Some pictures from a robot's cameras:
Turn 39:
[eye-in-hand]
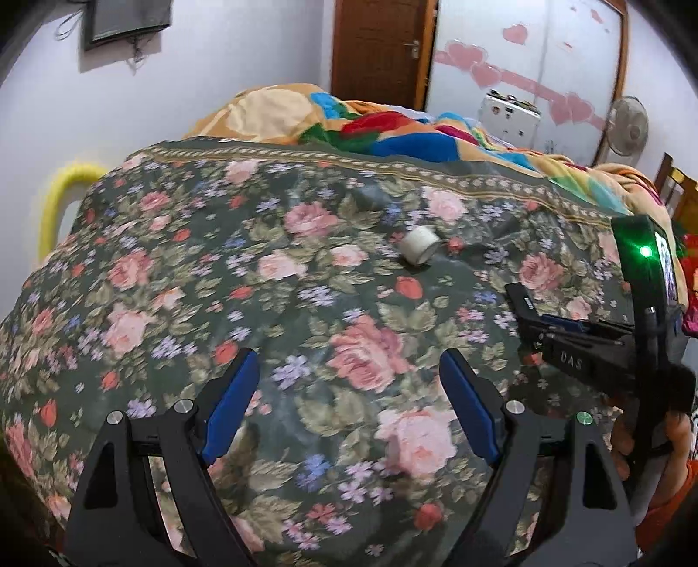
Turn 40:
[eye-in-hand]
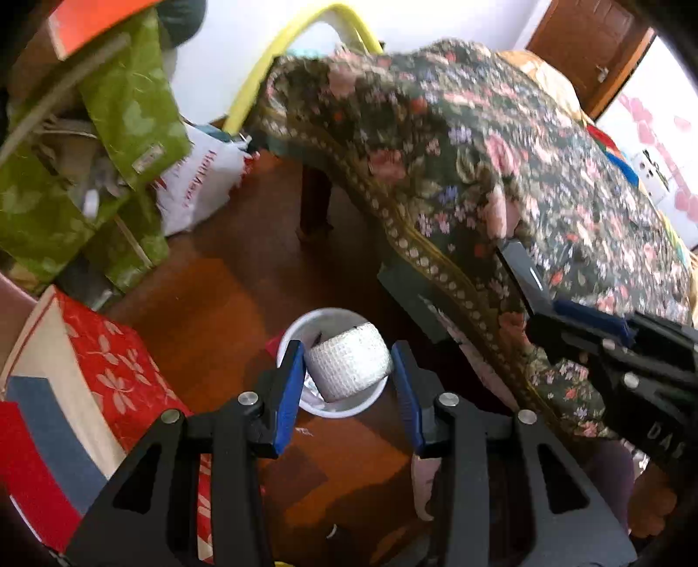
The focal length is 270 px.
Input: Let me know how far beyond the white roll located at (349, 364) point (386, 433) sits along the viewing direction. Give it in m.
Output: by 0.465 m
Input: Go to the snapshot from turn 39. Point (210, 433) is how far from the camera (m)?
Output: Point (210, 433) sits about 0.067 m away.
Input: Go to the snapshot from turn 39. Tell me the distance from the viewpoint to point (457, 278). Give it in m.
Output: Maybe 0.256 m.
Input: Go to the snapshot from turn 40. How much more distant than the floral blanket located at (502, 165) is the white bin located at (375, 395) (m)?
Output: I'd say 0.165 m.
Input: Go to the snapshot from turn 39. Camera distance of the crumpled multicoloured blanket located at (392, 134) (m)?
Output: 0.399 m.
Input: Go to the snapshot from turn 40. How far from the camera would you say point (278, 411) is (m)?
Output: About 0.069 m from the camera.
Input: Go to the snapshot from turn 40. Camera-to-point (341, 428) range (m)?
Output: Estimated at 0.550 m.
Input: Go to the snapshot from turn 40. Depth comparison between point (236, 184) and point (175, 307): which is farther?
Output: The more distant is point (236, 184).
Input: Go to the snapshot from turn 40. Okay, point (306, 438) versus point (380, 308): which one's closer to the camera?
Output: The nearer one is point (306, 438).
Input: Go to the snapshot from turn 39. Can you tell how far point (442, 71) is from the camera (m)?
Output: Maybe 1.315 m.
